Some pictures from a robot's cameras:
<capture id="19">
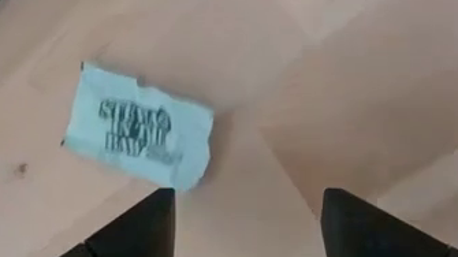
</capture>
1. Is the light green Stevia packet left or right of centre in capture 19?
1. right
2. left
2.
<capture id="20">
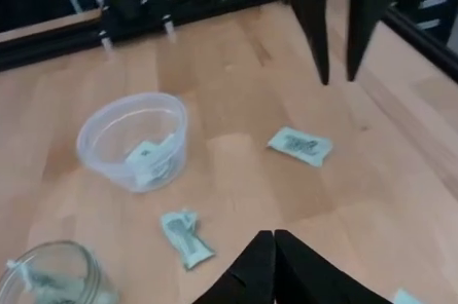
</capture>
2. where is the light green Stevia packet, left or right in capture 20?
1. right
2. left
1.
